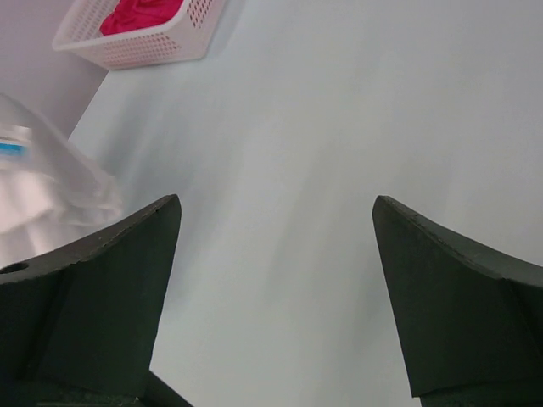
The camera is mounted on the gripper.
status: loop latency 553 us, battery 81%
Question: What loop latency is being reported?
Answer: 553 us

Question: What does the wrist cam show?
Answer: Two dark gripper fingers are spread over a mostly bare, pale smooth surface, with a light plastic basket holding something pinkish-red at the top left and a blurry whitish, translucent-looking item at the left edge.

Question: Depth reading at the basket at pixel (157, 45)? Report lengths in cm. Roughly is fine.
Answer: About 59cm.

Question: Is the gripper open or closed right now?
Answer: The gripper is open, with a wide gap between its two dark fingers.

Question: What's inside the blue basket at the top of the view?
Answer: The basket is actually white or pale pink, and it has a bright pinkish-red cloth-like item in it.

